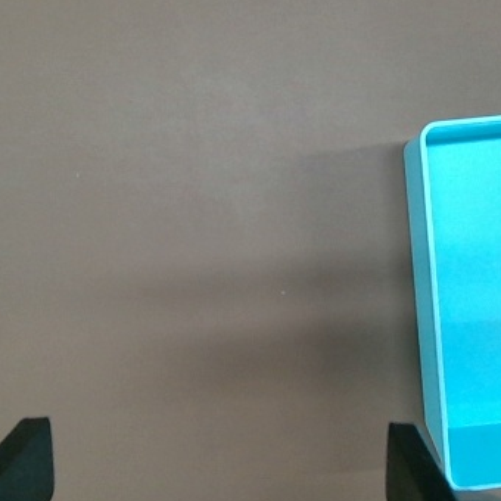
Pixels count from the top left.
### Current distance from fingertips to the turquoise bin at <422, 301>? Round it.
Distance is 41 centimetres.

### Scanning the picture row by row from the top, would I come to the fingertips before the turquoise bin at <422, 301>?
No.

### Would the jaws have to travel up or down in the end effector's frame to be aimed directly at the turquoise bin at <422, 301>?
Move down.

